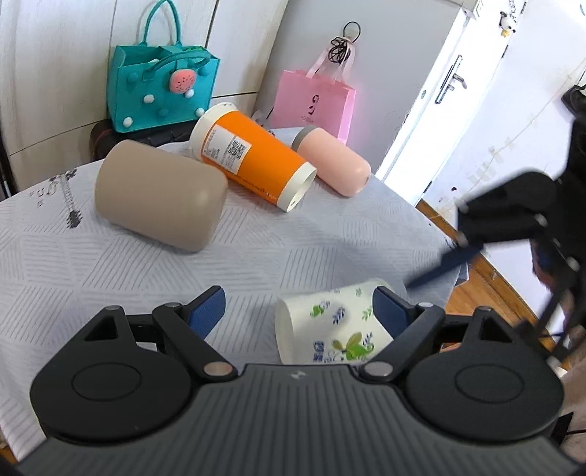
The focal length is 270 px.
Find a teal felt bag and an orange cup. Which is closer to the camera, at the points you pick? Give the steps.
Teal felt bag: at (155, 85), depth ≈ 54.2 cm
Orange cup: at (226, 139), depth ≈ 27.5 cm
Depths: 27.5 < 54.2
Closer: orange cup
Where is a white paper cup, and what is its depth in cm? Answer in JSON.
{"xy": [334, 326], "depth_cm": 16.6}
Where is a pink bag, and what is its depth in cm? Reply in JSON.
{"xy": [310, 98], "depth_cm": 91.4}
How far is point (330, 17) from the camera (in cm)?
80.3
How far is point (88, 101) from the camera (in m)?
0.549
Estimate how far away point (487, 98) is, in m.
1.229
